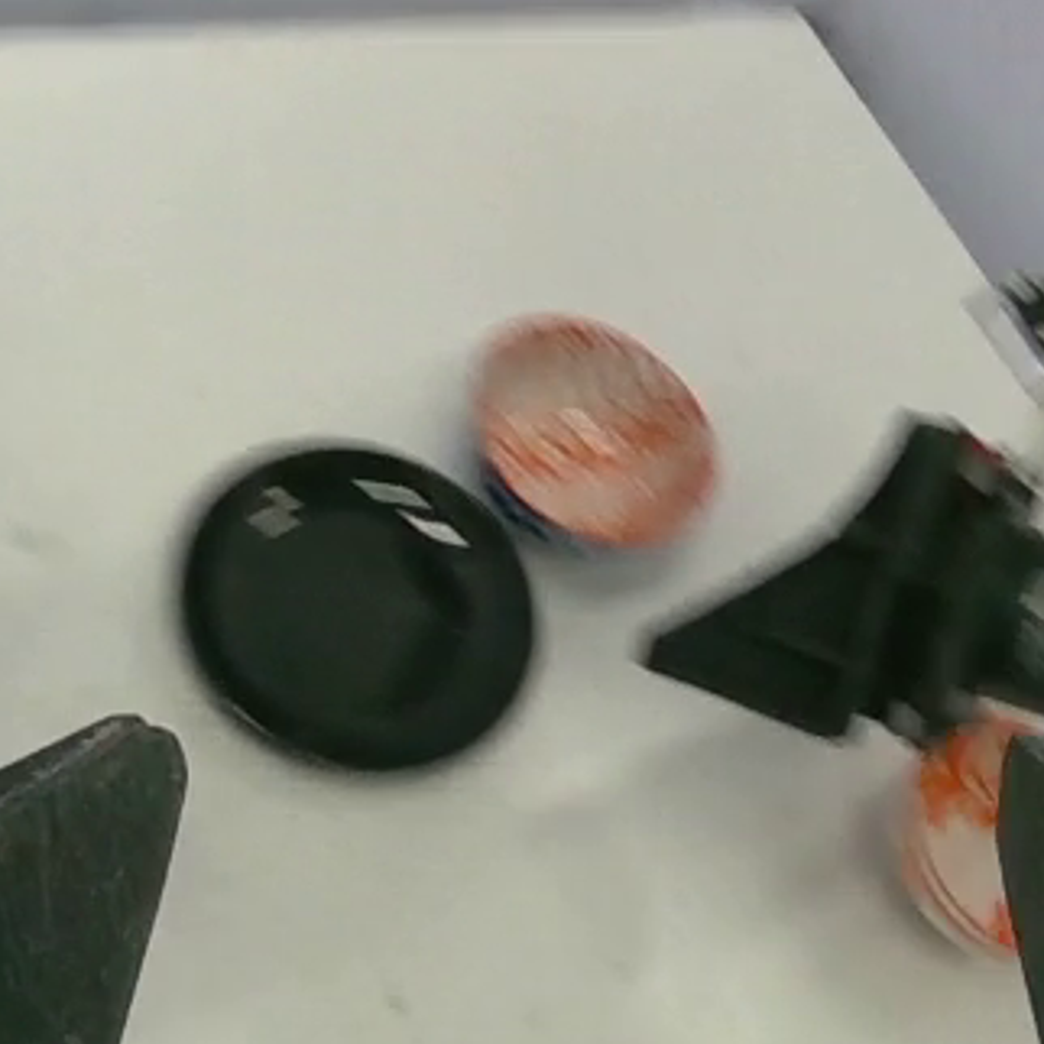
What's the camera depth reading for the black plate at pixel (355, 588)? -> 0.579 metres.
Across, is the black plate at pixel (355, 588) bigger than 0.2 metres? -> No.
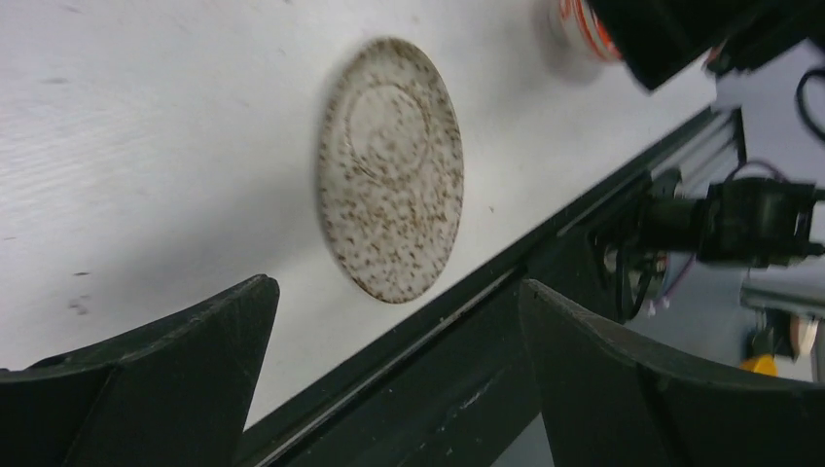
What's the camera depth reading for the speckled plate at pixel (390, 167)? -> 0.289 metres.
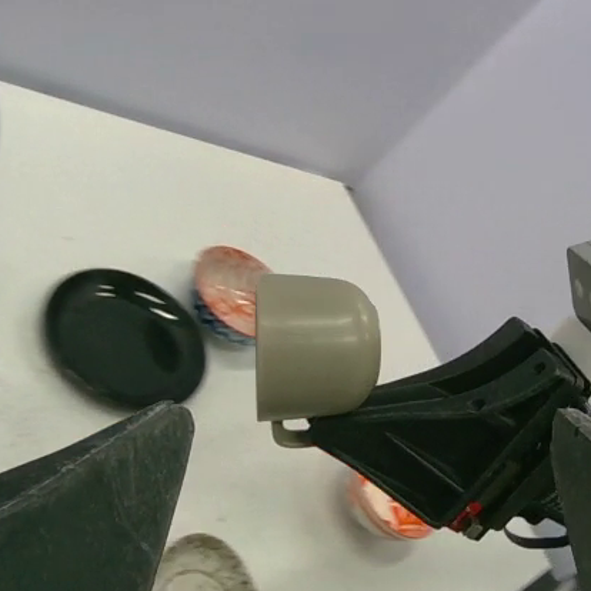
What's the camera depth reading for the patterned bowl at pixel (230, 270)? -> 0.674 metres.
